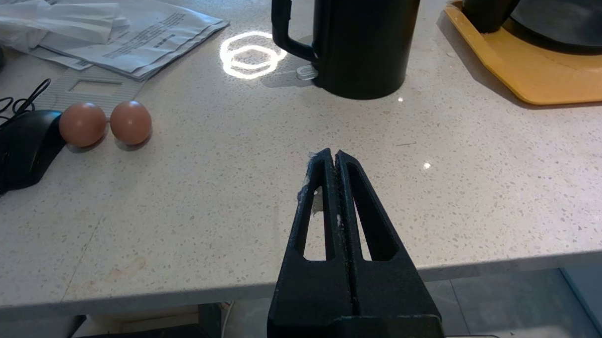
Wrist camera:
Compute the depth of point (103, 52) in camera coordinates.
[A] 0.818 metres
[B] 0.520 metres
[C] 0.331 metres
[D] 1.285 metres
B

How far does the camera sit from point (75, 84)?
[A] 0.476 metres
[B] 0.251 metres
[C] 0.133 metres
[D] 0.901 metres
A

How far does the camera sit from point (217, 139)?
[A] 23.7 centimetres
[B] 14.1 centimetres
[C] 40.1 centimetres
C

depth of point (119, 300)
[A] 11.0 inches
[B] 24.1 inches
A

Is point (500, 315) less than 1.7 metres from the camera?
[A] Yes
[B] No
A

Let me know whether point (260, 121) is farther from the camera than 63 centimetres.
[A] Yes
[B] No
B

